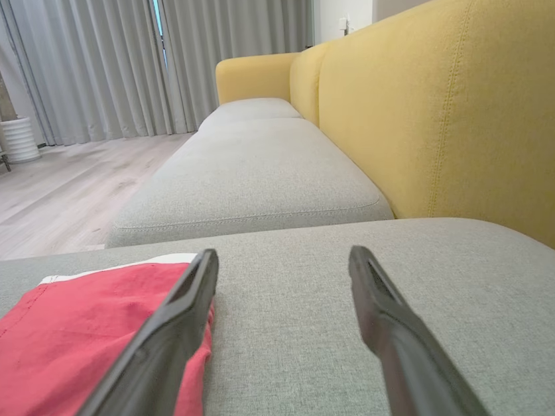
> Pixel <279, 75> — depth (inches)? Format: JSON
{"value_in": 102.5}
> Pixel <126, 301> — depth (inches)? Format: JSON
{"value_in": 9.6}
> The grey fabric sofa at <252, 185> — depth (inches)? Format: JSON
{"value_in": 26.3}
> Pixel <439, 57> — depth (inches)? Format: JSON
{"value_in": 20.4}
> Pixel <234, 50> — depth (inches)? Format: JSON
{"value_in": 131.1}
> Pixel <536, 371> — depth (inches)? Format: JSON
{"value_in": 8.6}
